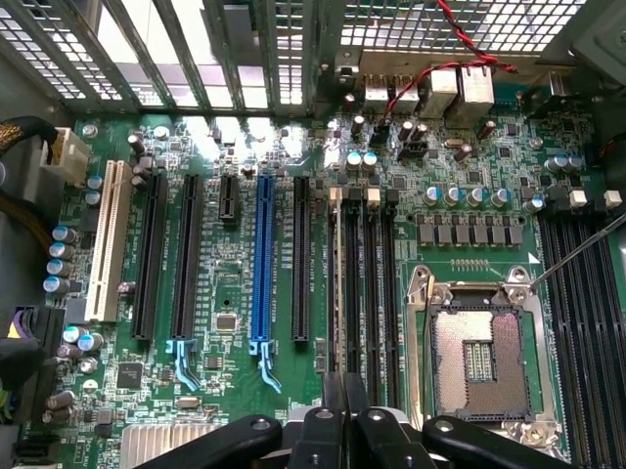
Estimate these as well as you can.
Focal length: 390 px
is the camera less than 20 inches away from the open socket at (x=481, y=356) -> yes
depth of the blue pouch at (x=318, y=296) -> not found
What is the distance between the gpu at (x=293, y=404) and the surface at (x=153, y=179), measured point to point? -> not visible
